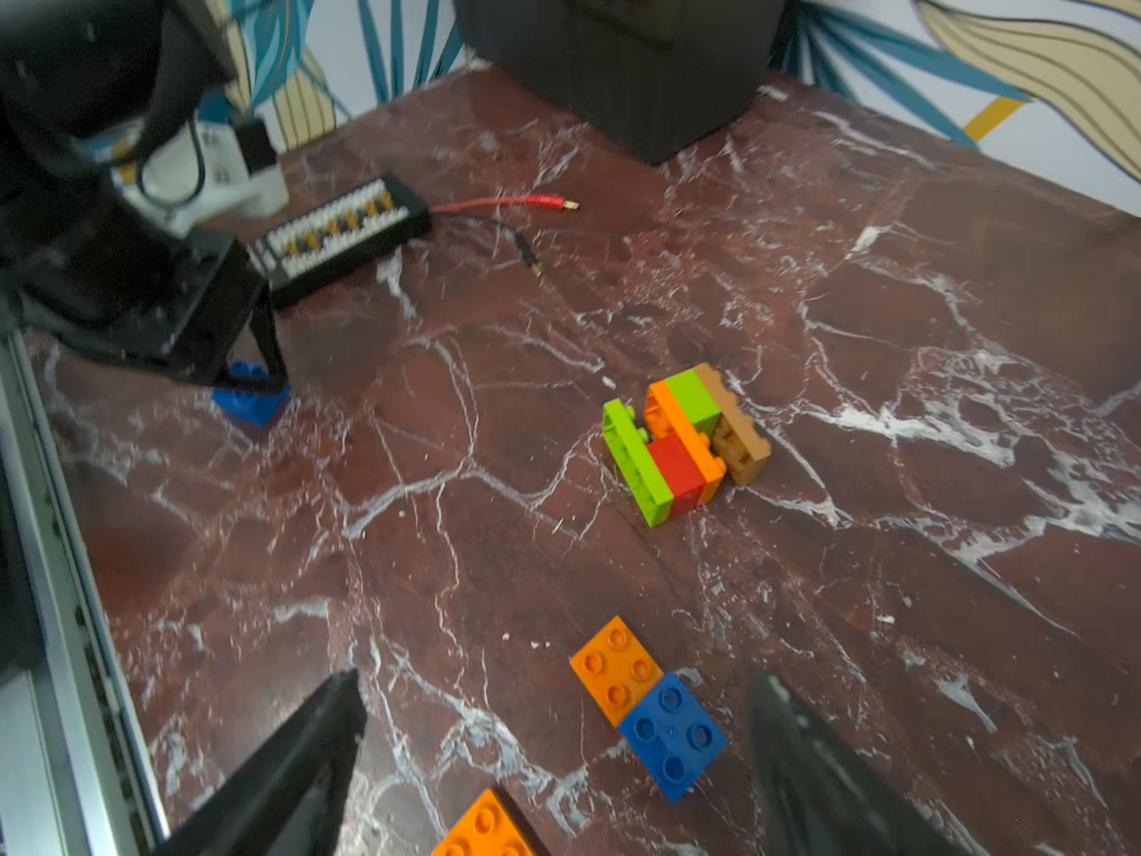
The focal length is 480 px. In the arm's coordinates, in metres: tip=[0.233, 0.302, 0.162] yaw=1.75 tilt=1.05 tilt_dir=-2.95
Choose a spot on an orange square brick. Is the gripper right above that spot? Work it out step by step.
Orange square brick: at (615, 668)
Spot straight below the gripper: (557, 734)
Error right in the picture ≈ 0.028 m
Error up in the picture ≈ 0.024 m
Picture right, in the arm's axes = (cos(yaw), sin(yaw)) = (cos(1.75), sin(1.75)) = (-0.178, 0.984)
Picture up, in the arm's axes = (-sin(yaw), cos(yaw)) = (-0.984, -0.178)
Move = error right × picture right + error up × picture up = 0.028 × (-0.178, 0.984) + 0.024 × (-0.984, -0.178) = (-0.029, 0.023) m
New position = tip + move = (0.233, 0.302) + (-0.029, 0.023) = (0.204, 0.325) m
Distance to move = √((-0.029)² + 0.023²) = 0.037 m
Lined up (within 0.02 m)? 0.037 ≥ 0.02, so no
